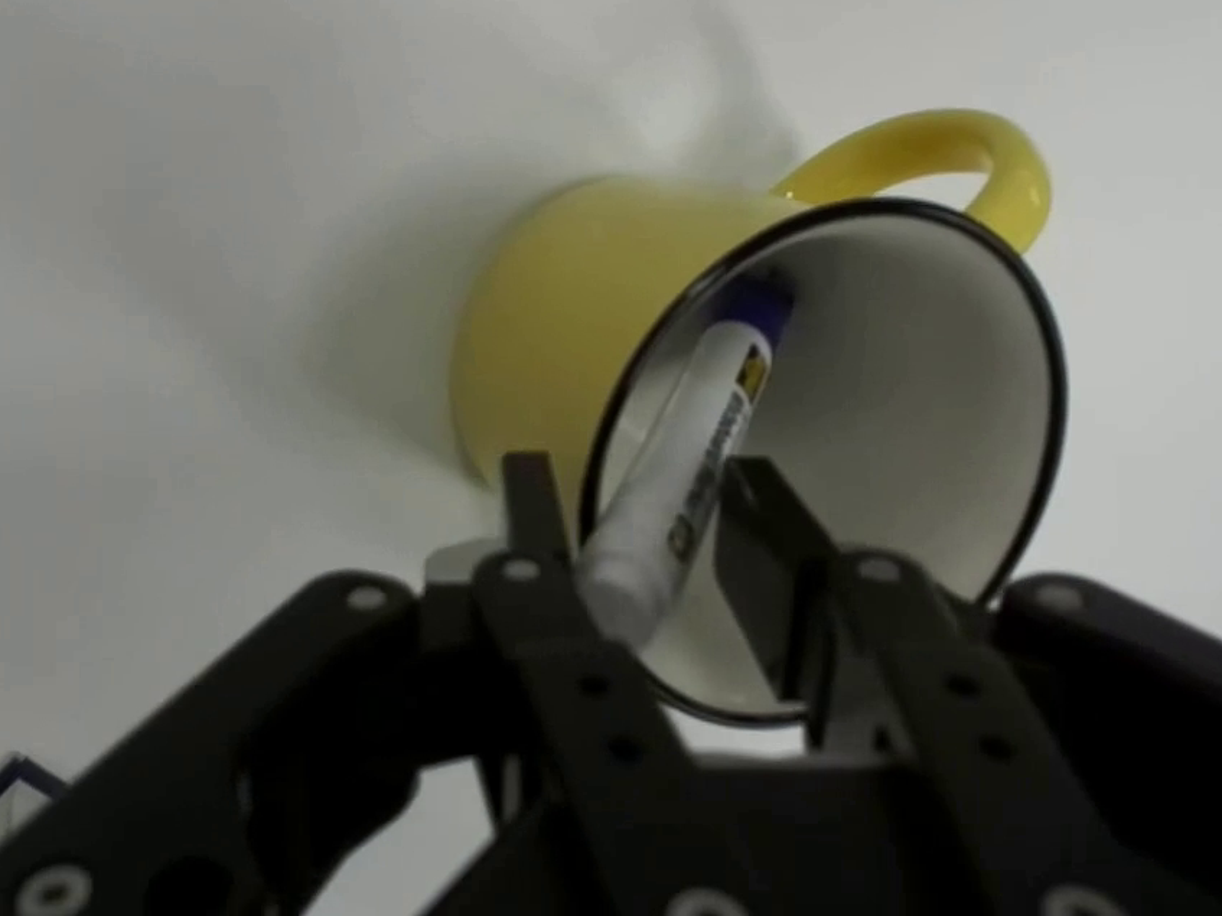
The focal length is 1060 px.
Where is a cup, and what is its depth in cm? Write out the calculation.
Pixel: (906, 423)
Opposite edges: (477, 280), (1063, 369)
Apparent size = √((1063 − 477)² + (369 − 280)²) = 593 px
Real size ≈ 11.4 cm
Depth = focal length × real size / apparent size = 1060 × 11.4 / 593 = 20.4 cm
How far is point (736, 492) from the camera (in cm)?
16.0
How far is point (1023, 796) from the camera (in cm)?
8.2
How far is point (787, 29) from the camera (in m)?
0.245
